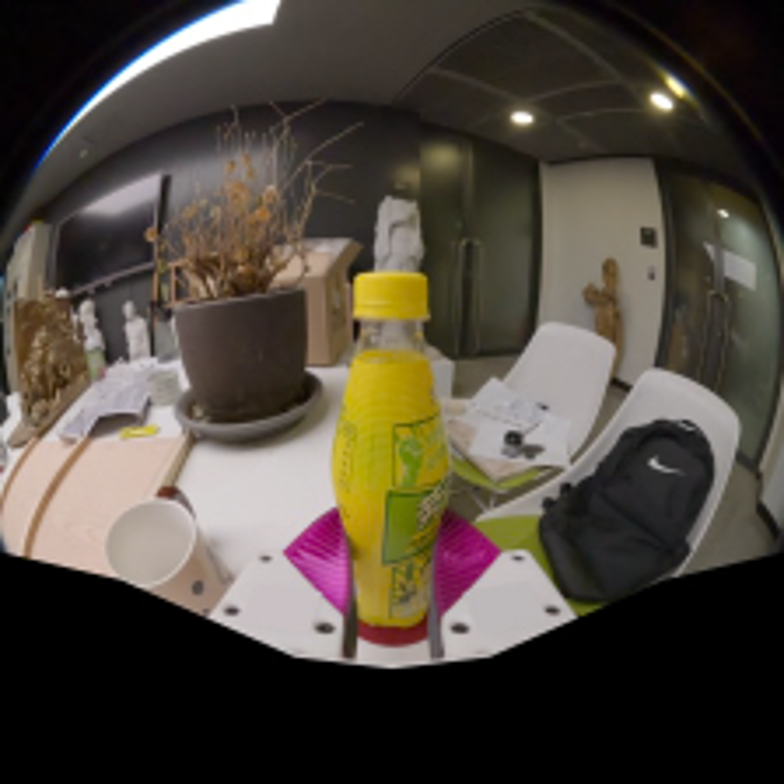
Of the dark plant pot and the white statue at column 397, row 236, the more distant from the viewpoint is the white statue.
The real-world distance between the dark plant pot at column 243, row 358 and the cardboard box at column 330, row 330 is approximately 36.4 cm.
